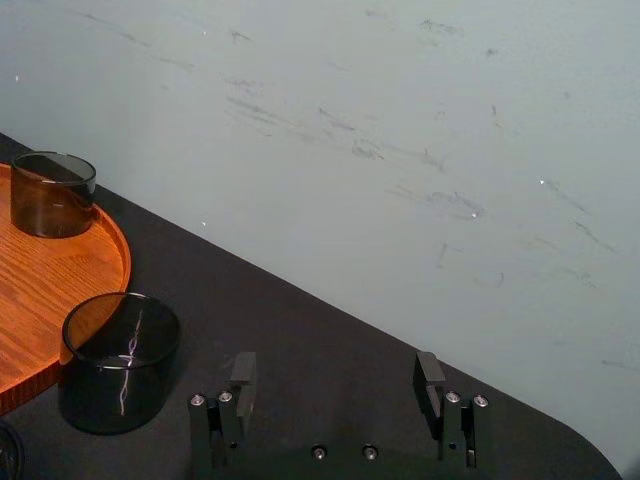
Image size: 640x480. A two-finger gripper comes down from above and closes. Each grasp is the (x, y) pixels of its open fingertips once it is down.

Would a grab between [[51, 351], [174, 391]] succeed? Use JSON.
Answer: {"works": true}

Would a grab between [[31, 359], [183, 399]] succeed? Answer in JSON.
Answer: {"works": true}

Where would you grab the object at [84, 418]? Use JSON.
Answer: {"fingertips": [[38, 360], [190, 363]]}

